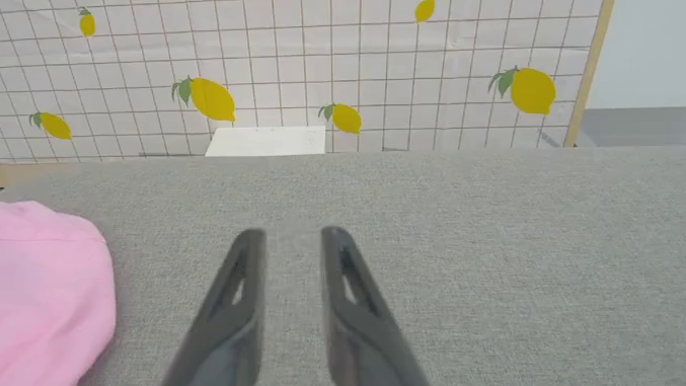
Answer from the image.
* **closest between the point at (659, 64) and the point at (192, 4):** The point at (192, 4)
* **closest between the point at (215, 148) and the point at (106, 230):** The point at (106, 230)
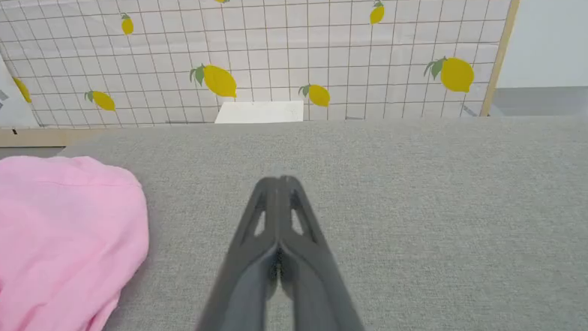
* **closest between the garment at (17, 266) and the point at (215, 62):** The garment at (17, 266)
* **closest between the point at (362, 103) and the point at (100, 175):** The point at (100, 175)
